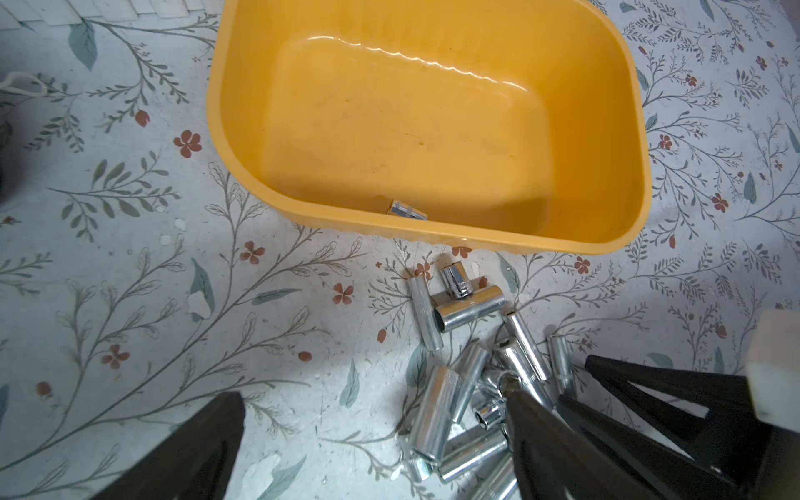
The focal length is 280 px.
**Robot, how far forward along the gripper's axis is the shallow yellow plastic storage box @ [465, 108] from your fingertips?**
Approx. 7.1 in.

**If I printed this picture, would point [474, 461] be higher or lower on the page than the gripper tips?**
Lower.

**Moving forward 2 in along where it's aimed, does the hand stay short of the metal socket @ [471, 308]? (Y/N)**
Y.

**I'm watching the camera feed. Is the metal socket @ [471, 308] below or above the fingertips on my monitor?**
Above.

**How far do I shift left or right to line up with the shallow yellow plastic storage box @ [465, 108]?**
Right: 2.5 in.

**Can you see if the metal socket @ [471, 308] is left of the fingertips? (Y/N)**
N.

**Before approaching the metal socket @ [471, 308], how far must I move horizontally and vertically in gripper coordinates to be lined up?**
Right: 2.3 in and down: 1.1 in.

